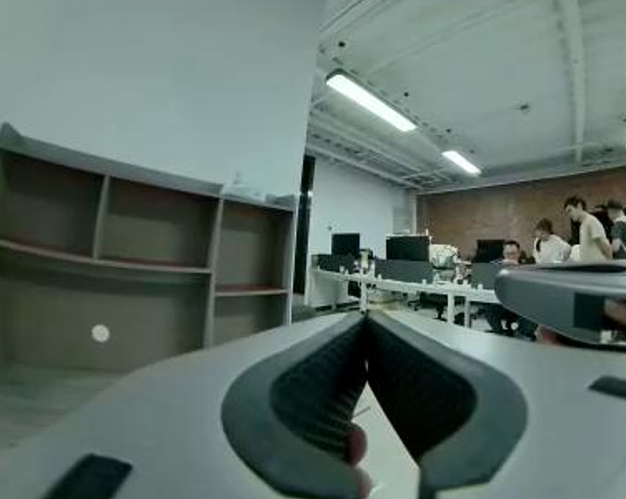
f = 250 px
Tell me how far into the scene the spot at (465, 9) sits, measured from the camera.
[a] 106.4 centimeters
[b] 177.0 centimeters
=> a
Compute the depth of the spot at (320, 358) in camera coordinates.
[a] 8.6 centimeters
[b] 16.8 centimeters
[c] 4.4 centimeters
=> a
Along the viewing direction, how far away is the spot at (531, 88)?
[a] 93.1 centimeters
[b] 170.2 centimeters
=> b
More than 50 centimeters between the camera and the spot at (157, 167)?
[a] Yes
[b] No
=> a
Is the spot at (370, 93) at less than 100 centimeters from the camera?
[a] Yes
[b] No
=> b
